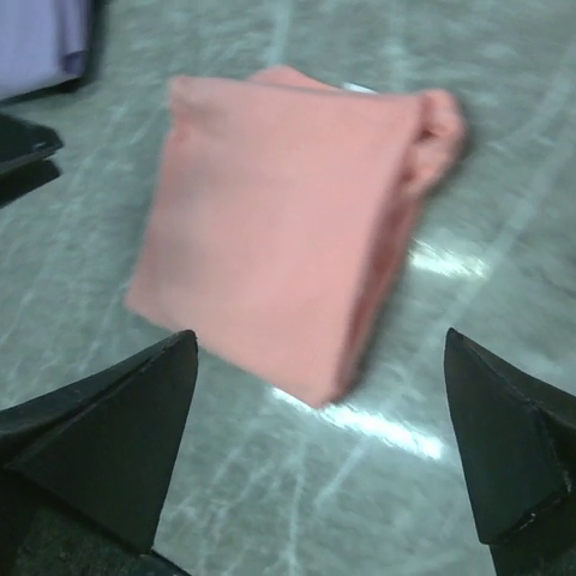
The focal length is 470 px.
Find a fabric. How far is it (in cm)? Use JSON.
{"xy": [297, 179], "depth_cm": 36.0}
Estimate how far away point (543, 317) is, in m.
0.292
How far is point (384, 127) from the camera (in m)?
0.325
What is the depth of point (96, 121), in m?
0.517
